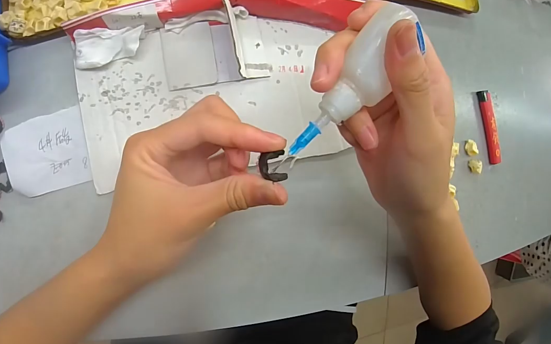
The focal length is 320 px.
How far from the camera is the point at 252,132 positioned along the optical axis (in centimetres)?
14.7

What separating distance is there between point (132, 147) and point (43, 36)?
0.14 metres

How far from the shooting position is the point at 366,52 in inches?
5.31

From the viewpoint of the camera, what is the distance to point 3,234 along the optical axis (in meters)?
0.19

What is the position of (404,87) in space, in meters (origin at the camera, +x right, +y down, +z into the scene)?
(0.059, -0.038, 0.134)

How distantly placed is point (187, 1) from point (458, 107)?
277mm

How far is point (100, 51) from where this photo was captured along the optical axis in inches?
7.97

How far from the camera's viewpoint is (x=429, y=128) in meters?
0.14

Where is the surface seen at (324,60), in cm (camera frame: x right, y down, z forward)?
(2.4, -5.0, 13.8)

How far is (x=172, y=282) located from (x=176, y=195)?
0.10 metres

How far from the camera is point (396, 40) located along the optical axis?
0.12 m

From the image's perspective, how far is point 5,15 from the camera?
16.4cm

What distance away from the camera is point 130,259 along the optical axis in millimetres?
156

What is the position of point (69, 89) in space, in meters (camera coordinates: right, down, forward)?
(-0.153, -0.070, 0.207)

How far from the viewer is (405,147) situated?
0.490 ft
